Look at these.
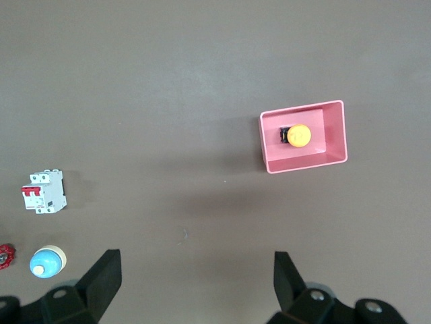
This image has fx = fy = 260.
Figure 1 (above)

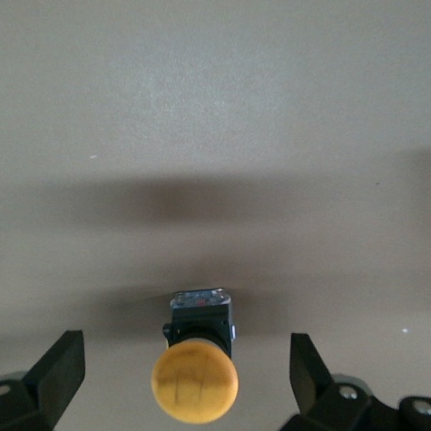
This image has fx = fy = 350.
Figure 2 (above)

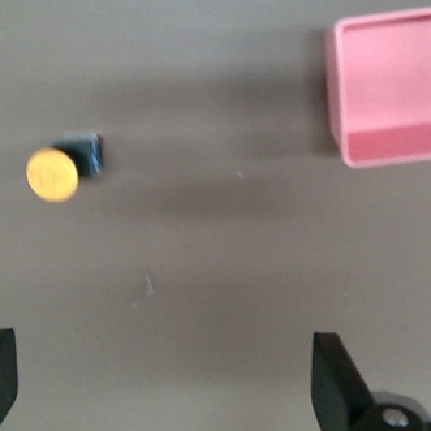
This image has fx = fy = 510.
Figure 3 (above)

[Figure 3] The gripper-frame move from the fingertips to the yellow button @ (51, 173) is 100 millimetres left, 26 millimetres up and 218 millimetres forward.
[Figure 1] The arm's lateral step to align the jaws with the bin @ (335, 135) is 233 millimetres right.
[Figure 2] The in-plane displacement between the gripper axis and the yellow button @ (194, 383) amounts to 2 millimetres right and 11 millimetres down.
